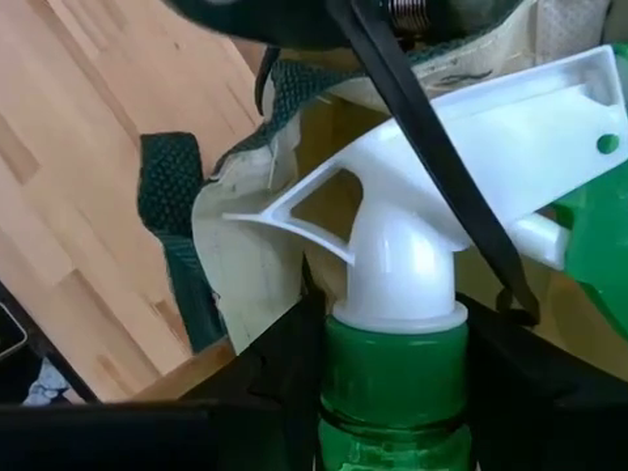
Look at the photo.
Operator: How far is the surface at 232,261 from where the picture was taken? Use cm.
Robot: 10.9 cm
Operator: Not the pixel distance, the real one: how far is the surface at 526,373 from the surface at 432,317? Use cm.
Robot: 1.9 cm
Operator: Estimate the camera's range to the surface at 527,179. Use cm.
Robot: 7.5 cm
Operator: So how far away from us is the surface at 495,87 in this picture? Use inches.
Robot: 2.9 in
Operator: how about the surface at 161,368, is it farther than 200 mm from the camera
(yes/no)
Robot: Yes
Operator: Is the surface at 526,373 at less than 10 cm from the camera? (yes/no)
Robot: Yes
